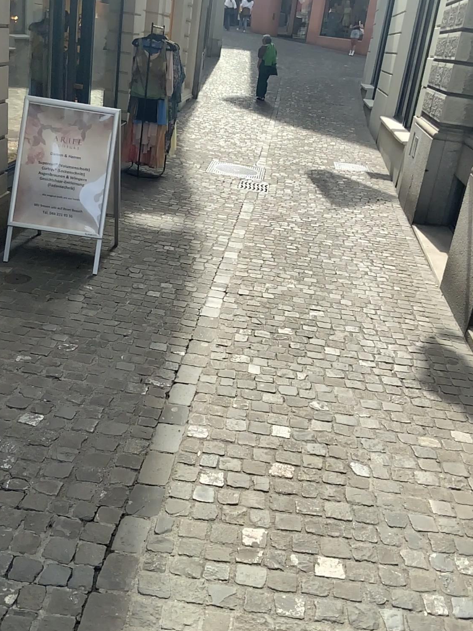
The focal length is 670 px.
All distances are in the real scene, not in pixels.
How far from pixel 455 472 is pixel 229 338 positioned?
5.04ft

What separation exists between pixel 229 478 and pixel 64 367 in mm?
1110

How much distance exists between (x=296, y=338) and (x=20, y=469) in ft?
6.53

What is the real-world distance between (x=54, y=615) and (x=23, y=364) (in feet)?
5.14

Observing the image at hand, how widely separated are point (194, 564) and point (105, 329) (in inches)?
73.4

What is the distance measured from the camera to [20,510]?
2.32 metres

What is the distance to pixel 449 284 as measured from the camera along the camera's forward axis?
4697mm

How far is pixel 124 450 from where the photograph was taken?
2757 mm

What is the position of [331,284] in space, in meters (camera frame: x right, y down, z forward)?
(0.70, -0.23, 4.97)

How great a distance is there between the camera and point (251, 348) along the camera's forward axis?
3889mm

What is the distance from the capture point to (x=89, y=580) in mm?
2085

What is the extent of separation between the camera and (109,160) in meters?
4.74

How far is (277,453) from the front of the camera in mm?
2898

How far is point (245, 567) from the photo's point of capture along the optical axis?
2234 mm

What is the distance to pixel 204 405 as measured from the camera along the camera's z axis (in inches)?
126

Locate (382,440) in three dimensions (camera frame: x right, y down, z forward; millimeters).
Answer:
(662, 567, 3090)

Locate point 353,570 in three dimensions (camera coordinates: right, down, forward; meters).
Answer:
(0.39, 0.85, 2.28)

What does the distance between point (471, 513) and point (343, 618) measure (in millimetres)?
826
